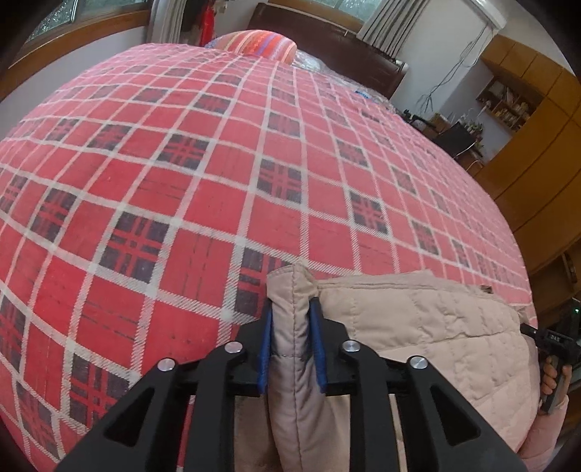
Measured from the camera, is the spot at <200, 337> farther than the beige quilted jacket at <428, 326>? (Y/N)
N
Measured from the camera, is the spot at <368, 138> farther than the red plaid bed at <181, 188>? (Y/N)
Y
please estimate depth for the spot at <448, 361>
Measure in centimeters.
About 13.6 cm
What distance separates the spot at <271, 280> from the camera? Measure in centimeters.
About 12.1 cm
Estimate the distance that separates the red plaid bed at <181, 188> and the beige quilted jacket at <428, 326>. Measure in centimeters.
About 21.4 cm
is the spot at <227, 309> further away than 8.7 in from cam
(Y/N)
N
